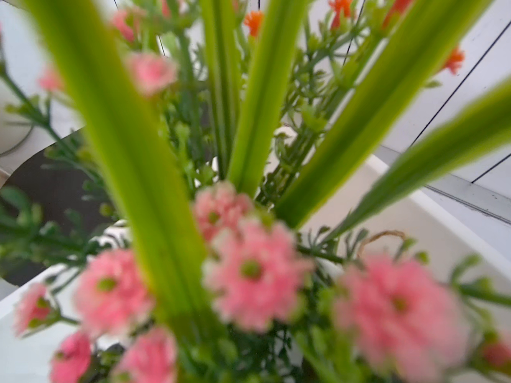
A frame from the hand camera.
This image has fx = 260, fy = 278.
Where's the potted gypsophila at (359, 350) relative to you, gripper frame, all three ways? In metres, please. Format: JSON Count left and down and forward as positive.
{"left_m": -0.025, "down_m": -0.039, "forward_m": -0.026}

